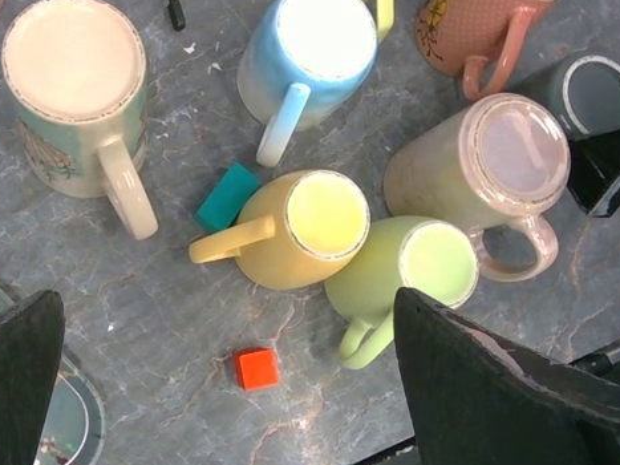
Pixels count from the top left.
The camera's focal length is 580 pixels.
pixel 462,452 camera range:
11.0 centimeters
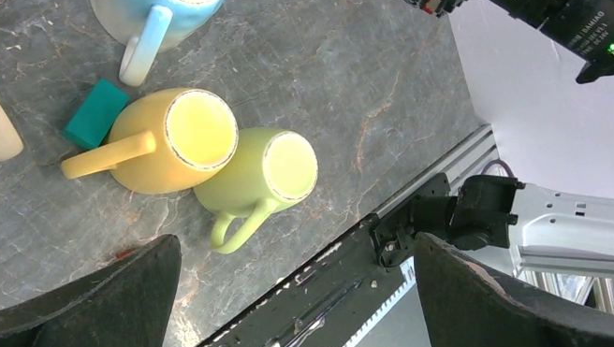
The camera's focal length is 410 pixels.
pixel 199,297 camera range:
37.3 centimeters
